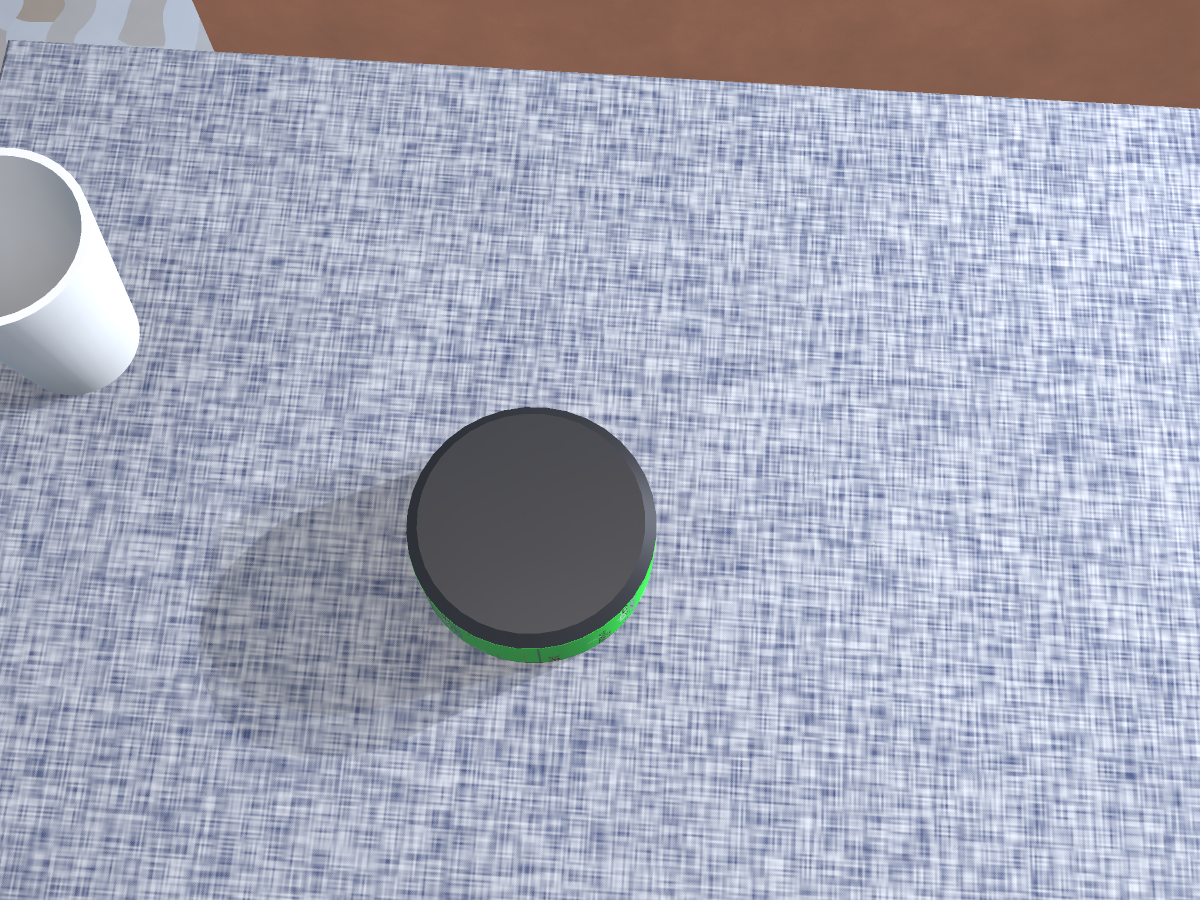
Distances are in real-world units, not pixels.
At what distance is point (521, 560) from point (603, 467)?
0.043 m

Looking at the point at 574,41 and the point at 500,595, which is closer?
the point at 500,595

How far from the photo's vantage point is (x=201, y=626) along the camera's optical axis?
0.492 m

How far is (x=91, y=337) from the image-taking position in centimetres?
48.2

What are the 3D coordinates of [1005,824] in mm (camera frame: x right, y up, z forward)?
(137, -126, 471)

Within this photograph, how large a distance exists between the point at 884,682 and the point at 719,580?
6.7 centimetres

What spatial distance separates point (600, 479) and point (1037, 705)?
171mm

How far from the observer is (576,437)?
0.478m

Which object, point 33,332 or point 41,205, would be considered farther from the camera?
point 41,205

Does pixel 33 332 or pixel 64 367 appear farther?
pixel 64 367

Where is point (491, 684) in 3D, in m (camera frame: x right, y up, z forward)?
(-0.038, -0.082, 0.486)

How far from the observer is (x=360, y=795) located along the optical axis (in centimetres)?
47.3

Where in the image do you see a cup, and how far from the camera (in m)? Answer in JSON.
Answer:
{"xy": [34, 258], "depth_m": 0.510}

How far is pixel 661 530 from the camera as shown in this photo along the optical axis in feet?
1.654

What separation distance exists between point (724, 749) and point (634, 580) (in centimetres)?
6.9

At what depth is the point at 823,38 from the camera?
32.38 inches

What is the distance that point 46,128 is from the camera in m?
0.558

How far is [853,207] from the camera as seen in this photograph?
21.53 inches
